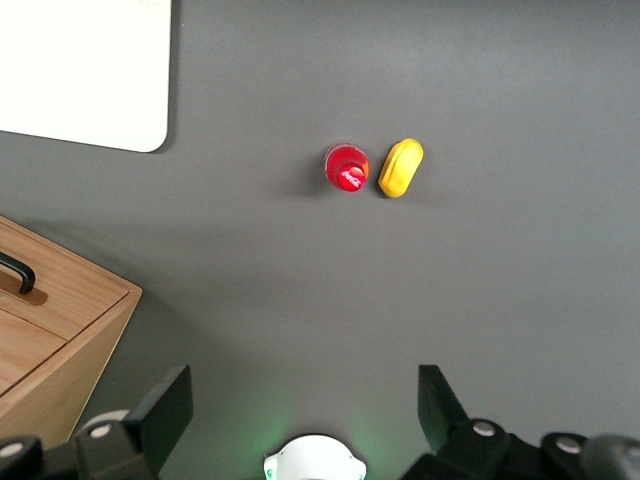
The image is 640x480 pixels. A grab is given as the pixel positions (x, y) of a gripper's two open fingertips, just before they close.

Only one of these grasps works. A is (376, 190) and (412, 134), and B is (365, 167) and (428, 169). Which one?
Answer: A

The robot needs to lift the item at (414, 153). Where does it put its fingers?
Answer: [[381, 194], [415, 136]]

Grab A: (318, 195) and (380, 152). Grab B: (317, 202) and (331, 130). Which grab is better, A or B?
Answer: A

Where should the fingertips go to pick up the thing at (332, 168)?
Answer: [[333, 143], [366, 198]]

